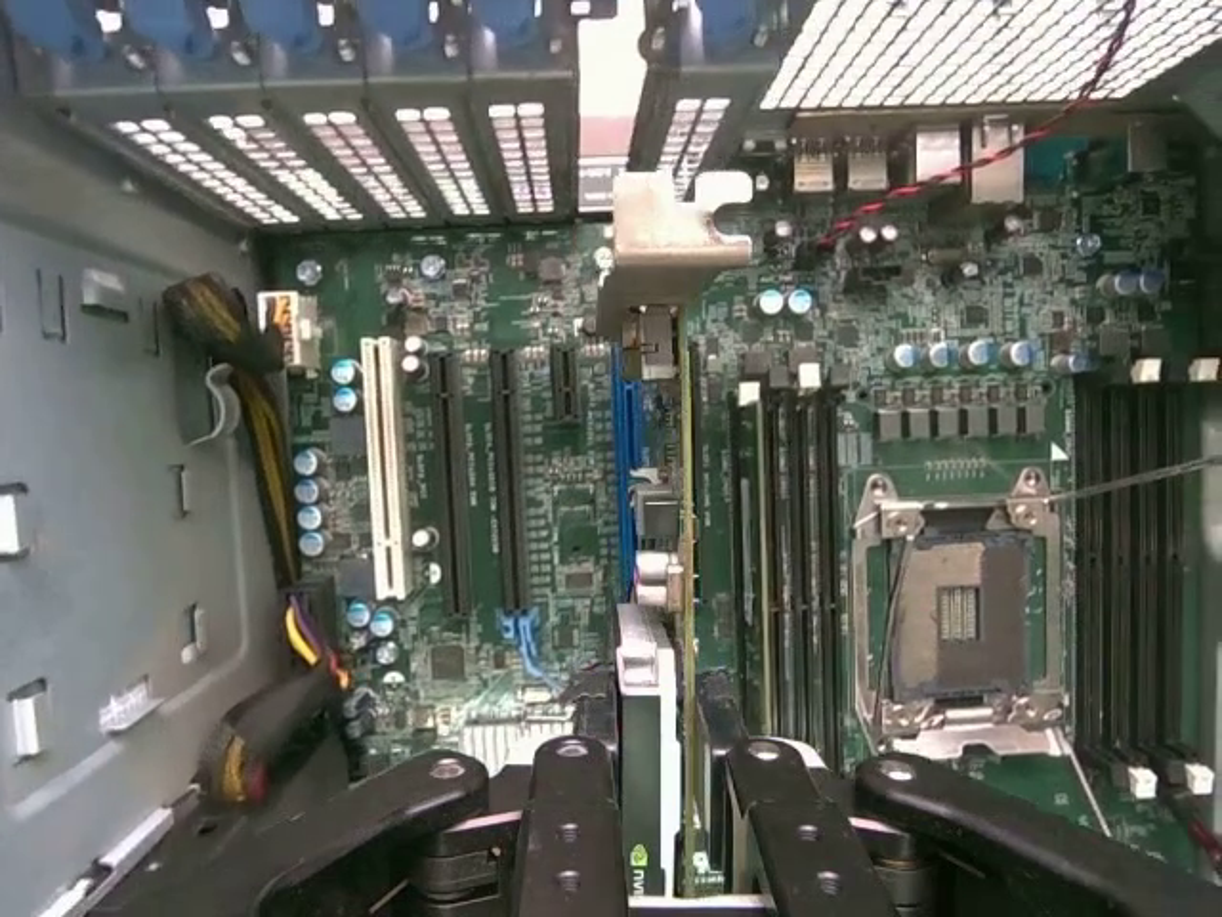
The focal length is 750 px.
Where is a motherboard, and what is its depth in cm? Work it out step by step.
Position in the image: (902, 383)
Edge pixels: (311, 575), (1183, 515)
Size in pixels = √((1183 - 311)² + (575 - 515)²) = 874 px
Physical size ≈ 31.1 cm
Distance = focal length × physical size / size in pixels = 750 × 31.1 / 874 = 26.7 cm
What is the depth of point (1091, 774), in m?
0.273
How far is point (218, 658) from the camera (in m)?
0.216
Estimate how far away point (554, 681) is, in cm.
26.4
